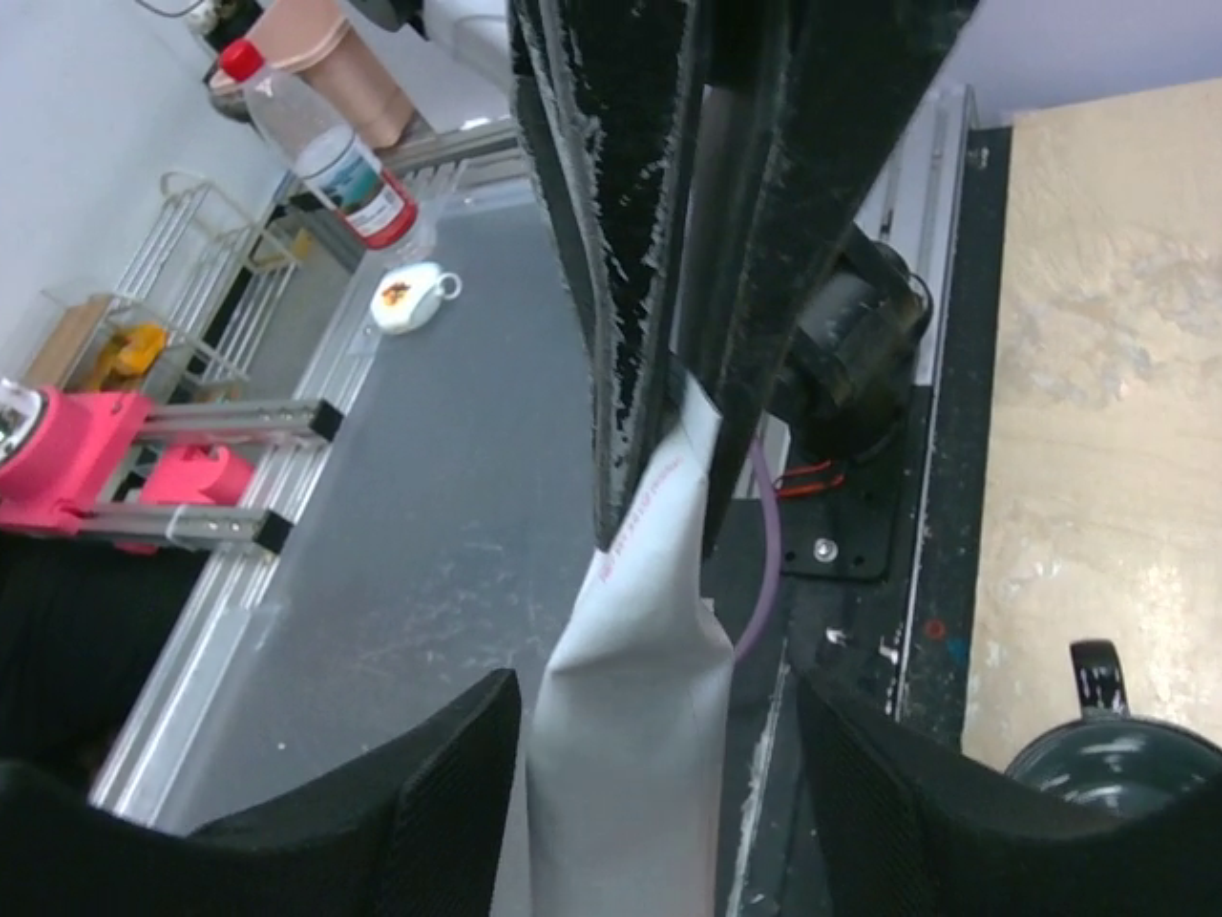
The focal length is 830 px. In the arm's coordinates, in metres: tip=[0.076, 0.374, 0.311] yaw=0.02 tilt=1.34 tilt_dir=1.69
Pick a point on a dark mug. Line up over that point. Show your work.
Dark mug: pixel (1116, 763)
Where the gripper would land: (660, 673)
Gap right in the image ≈ 0.085 m
Gap up in the image ≈ 0.020 m (measured in the arm's xy plane; from this camera angle, the point appears below the landing spot)
Image right, in the arm's axes = (cos(yaw), sin(yaw)) = (cos(0.02), sin(0.02)) = (1.000, 0.020)
Image up, in the arm's axes = (-sin(yaw), cos(yaw)) = (-0.020, 1.000)
Move = gap right * image right + gap up * image up = 0.085 * (1.000, 0.020) + 0.020 * (-0.020, 1.000) = (0.085, 0.022) m
Goal = tip + move = (0.076, 0.374) + (0.085, 0.022) = (0.161, 0.396) m
Length of the move = sqrt(0.085^2 + 0.022^2) = 0.088 m
Lined up before moving (within 0.02 m)? 0.088 >= 0.02, so no
